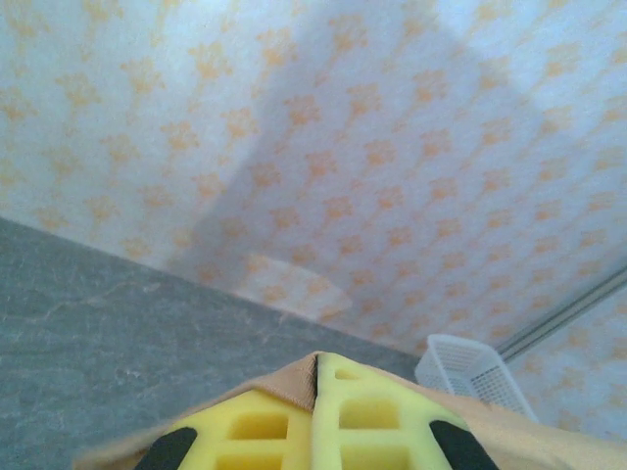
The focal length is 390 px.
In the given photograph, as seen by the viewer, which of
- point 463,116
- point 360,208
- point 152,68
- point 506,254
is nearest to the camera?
point 152,68

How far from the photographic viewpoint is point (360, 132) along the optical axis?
592mm

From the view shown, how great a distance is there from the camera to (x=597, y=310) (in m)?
0.849

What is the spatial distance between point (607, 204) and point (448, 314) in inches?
15.15

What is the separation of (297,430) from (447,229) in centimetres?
71.7

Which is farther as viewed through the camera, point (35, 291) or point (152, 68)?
point (35, 291)

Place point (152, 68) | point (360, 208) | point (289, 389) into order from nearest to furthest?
point (289, 389)
point (152, 68)
point (360, 208)

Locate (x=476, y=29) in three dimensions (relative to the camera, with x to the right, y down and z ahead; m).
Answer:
(0.223, -0.275, 0.508)

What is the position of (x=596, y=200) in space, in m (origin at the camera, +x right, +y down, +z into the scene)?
(0.532, -0.066, 0.707)

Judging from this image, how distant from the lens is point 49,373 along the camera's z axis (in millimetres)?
524

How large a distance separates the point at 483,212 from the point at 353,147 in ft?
0.951

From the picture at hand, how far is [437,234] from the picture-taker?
0.737 meters

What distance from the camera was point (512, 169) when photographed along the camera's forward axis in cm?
65.3

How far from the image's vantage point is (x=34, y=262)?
0.623m

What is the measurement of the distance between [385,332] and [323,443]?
35.77 inches

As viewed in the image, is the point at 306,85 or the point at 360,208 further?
the point at 360,208

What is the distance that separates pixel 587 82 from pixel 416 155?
262 millimetres

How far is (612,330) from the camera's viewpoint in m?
0.812

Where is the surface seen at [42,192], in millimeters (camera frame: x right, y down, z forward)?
(-435, -71, 624)

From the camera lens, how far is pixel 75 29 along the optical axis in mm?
478

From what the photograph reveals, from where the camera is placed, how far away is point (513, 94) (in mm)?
569

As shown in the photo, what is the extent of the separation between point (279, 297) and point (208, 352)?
0.656ft

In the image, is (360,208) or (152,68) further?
(360,208)
